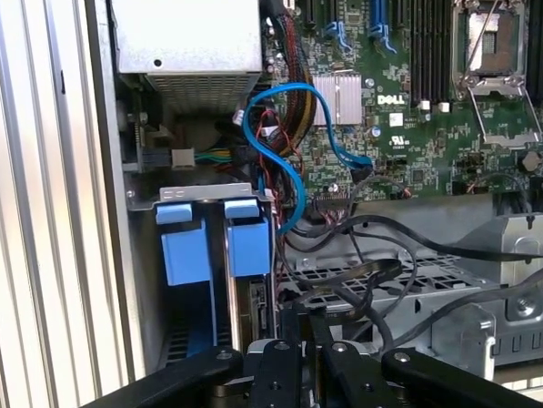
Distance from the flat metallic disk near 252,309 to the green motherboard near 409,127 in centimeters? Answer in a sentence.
The green motherboard near 409,127 and the flat metallic disk near 252,309 sit about 23.9 cm from each other.

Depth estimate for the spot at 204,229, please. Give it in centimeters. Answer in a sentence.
In camera coordinates, the spot at 204,229 has a depth of 17.9 cm.

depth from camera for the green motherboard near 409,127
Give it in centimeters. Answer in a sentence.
The green motherboard near 409,127 lies at roughly 33.8 cm from the camera.

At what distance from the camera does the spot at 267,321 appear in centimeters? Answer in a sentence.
From where the picture was taken, the spot at 267,321 is about 19.5 cm away.

